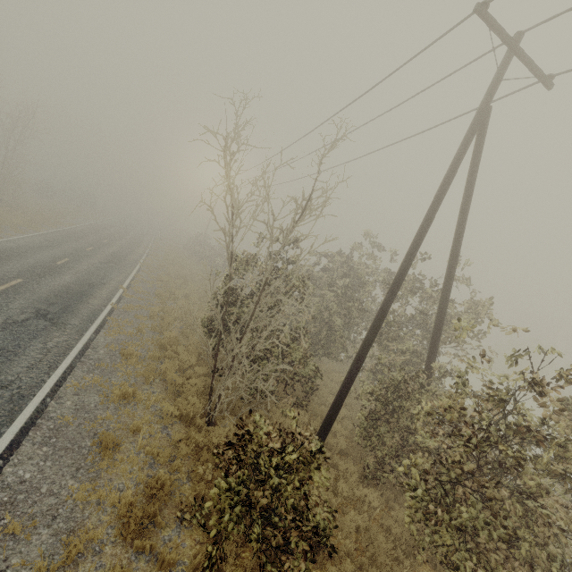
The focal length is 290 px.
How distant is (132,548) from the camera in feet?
15.8

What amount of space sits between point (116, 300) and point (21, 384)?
801 cm

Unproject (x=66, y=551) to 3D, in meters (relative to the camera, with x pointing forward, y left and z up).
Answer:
(4.47, 3.43, -4.15)

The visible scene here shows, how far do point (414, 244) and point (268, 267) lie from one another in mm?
3837

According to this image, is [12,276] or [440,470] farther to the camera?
[12,276]

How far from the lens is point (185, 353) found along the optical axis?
11375mm

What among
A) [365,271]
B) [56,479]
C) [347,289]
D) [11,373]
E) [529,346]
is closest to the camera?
[56,479]

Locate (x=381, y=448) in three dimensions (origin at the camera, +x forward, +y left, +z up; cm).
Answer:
(823, -274, -467)

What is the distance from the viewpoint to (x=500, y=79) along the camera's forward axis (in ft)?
22.5

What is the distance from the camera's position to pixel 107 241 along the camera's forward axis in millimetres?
27672

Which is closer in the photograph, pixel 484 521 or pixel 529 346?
pixel 484 521

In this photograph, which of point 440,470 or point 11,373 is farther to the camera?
point 11,373

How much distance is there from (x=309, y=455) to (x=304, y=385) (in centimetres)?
565

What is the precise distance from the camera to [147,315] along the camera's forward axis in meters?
14.6

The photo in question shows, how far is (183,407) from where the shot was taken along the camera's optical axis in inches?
328

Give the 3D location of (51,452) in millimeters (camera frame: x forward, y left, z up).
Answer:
(5906, 4845, -3442)

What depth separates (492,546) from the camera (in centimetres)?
479

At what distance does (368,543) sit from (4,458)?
752 centimetres

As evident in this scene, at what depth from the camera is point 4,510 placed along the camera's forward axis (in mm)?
4680

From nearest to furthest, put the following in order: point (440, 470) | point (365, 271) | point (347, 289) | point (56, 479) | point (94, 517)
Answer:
point (94, 517), point (56, 479), point (440, 470), point (365, 271), point (347, 289)

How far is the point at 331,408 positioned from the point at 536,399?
460 cm

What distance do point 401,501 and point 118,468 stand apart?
7449mm

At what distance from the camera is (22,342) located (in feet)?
28.2
